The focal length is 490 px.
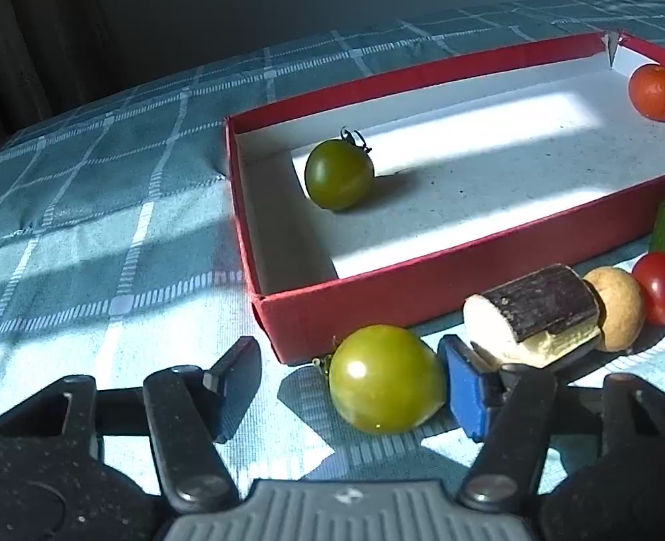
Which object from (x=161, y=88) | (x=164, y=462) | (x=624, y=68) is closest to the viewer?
(x=164, y=462)

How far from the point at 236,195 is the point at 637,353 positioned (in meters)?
0.179

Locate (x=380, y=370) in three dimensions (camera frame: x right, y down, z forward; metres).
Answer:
(0.013, 0.026, 0.128)

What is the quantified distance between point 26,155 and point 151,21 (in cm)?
82.3

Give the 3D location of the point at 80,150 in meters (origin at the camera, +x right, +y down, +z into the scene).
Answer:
(-0.245, -0.111, 0.425)

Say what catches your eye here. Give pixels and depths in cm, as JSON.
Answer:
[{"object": "light green tomato", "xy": [387, 380], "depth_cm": 12.8}, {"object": "tan ball", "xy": [617, 307], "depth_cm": 14.1}, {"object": "small red tomato", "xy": [664, 287], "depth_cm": 14.6}, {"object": "orange mandarin", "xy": [658, 92], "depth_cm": 25.0}, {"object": "red box", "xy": [362, 310], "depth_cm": 16.2}, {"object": "dark green tomato", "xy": [339, 175], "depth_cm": 23.1}]

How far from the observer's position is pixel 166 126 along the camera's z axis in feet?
1.364

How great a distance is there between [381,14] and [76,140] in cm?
85.2

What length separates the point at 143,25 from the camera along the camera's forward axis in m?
1.097

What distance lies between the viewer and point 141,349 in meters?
0.201

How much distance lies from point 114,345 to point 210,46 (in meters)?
1.126

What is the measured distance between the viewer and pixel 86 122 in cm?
47.2

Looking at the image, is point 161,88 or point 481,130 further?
point 161,88

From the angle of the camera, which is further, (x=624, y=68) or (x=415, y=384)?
(x=624, y=68)

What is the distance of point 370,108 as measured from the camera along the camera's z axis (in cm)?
31.4

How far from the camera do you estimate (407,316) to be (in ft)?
0.546

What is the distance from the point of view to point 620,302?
14.1 cm

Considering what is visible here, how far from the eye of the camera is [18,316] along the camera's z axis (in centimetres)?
23.3
